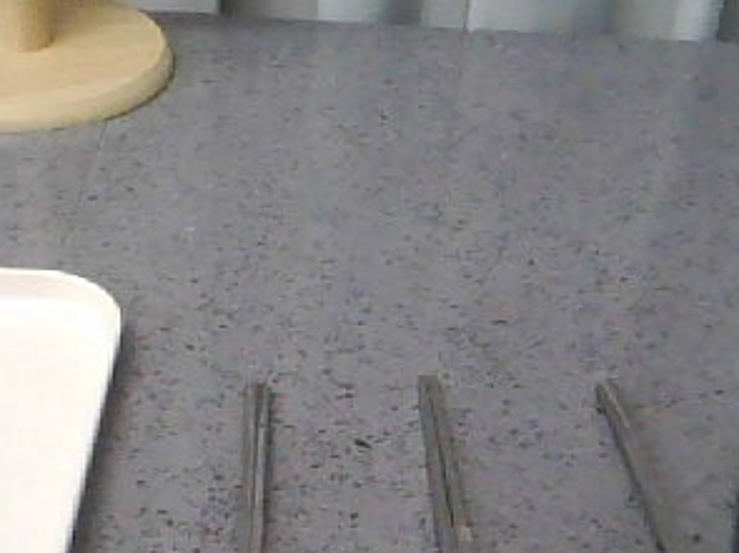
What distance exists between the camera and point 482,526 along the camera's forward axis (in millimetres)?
389

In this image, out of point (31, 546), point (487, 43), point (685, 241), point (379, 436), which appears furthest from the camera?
point (487, 43)

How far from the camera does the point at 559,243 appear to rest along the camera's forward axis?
529 millimetres

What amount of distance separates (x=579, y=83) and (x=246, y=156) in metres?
0.198

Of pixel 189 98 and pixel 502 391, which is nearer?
pixel 502 391

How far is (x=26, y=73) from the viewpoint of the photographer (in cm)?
59.8

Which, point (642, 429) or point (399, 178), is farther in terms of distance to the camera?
point (399, 178)

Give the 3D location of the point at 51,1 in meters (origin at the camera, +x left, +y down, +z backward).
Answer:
(0.162, -0.141, -0.624)

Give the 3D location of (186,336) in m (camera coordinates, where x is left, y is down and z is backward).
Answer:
(0.068, 0.022, -0.456)

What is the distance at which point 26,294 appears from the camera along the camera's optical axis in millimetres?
459

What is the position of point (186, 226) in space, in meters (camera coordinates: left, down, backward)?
(0.077, -0.021, -0.519)

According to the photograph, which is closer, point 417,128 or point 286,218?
point 286,218

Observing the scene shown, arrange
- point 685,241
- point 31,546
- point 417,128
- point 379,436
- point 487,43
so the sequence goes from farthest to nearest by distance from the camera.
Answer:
point 487,43 > point 417,128 > point 685,241 > point 379,436 > point 31,546

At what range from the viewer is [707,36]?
2.363 ft

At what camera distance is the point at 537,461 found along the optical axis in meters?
0.415

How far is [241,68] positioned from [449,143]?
127mm

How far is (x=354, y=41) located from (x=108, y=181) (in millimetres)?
201

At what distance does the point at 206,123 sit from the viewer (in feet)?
1.954

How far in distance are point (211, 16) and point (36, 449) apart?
1.198 ft

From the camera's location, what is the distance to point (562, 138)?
0.609m

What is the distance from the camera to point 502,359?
459 millimetres

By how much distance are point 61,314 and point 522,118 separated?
27.2 centimetres
